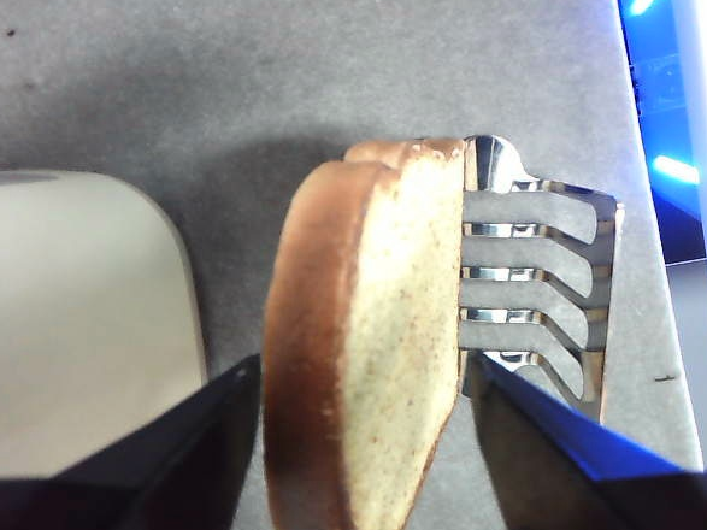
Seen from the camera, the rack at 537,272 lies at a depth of 0.233 m.
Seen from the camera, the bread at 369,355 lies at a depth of 0.114 m.
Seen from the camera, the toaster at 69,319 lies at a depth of 0.171 m.
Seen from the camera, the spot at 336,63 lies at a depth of 0.231 m.
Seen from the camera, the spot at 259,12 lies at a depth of 0.233 m.
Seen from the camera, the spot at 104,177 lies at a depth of 0.248 m.
